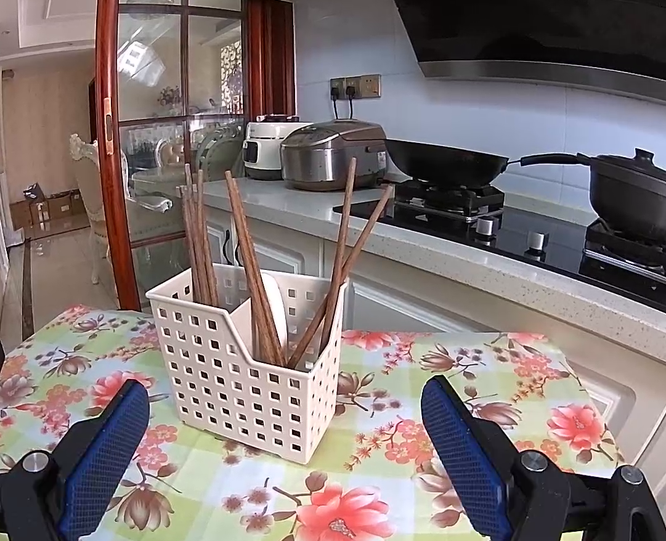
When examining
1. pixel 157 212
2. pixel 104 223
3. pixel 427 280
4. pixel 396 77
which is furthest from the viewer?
pixel 104 223

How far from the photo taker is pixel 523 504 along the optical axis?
66 mm

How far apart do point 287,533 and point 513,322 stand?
445mm

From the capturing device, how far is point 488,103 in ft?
3.295

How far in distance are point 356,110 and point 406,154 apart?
2.224 feet

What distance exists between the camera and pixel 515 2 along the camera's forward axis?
67.4cm

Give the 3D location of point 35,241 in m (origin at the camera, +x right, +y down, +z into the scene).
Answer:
(-3.588, -0.390, 3.588)

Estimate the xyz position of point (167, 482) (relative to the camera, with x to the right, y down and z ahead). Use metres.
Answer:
(-0.138, 0.184, 0.269)

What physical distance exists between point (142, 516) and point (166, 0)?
171.2cm

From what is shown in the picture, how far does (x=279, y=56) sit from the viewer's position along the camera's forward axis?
1531mm

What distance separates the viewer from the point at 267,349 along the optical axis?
1.007 ft

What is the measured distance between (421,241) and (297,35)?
53.19 inches

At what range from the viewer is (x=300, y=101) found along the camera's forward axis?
1591 mm

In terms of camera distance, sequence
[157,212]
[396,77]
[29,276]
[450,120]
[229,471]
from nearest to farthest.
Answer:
[229,471], [450,120], [396,77], [157,212], [29,276]

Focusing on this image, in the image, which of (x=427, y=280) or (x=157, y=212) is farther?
(x=157, y=212)

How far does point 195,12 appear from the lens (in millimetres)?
1277

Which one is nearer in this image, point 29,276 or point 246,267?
point 246,267

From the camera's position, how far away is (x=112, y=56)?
3.515 feet

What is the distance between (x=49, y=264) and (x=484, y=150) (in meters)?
3.608

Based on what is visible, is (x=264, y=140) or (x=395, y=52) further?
(x=264, y=140)

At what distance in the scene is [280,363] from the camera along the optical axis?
310 millimetres

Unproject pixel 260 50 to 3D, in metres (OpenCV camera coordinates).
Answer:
(-0.297, -1.001, 1.494)

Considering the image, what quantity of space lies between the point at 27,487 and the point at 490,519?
10.6cm
